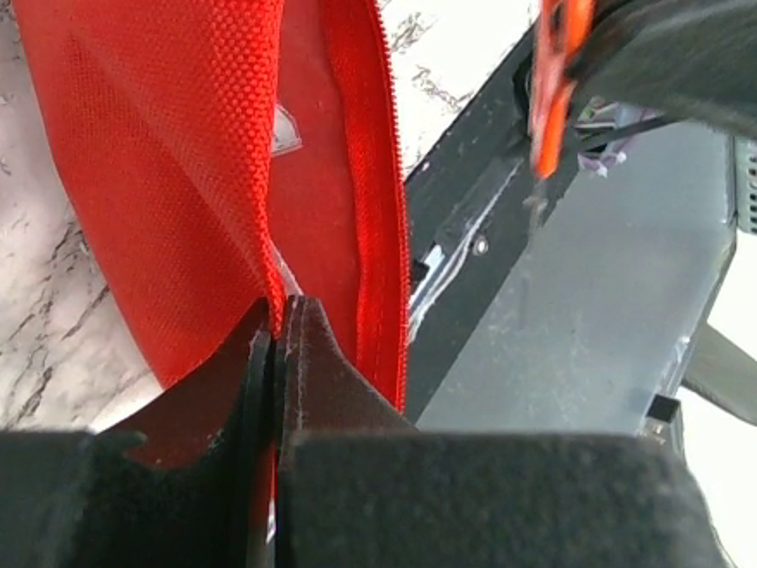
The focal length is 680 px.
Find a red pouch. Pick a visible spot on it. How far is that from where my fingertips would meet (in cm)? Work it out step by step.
Where the fingertips would meet: pixel (282, 312), depth ≈ 14.9 cm
Red pouch: pixel (199, 21), depth ≈ 12.1 cm
Forward = object depth - fingertip depth = 12.1 - 14.9 = -2.8 cm
Right of the fingertips ≈ -1.3 cm
Down from the fingertips ≈ -5.5 cm
Total distance = √(forward² + right² + down²) = √((-2.8)² + (-1.3)² + (-5.5)²) = 6.3 cm
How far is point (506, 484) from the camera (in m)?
0.032
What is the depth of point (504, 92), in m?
0.409
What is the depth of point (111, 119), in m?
0.173
